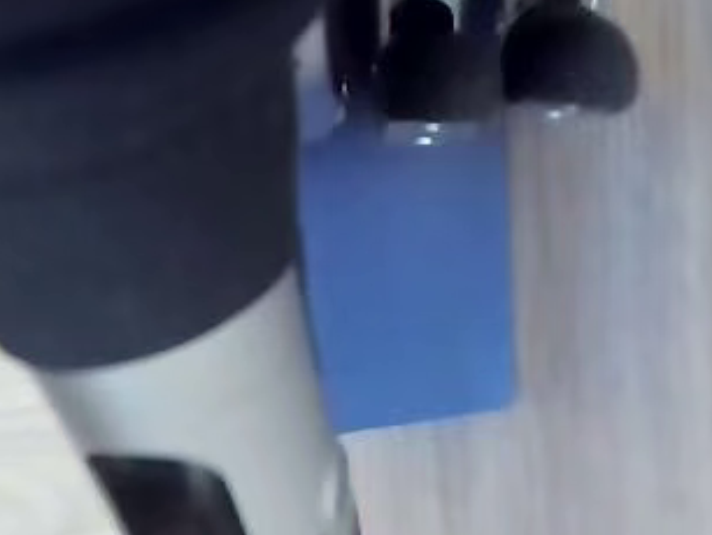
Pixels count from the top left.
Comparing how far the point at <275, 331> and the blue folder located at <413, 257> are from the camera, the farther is the blue folder located at <413, 257>.
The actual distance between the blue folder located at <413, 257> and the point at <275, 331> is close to 7.1 centimetres.
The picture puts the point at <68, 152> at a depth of 4.8 centimetres.
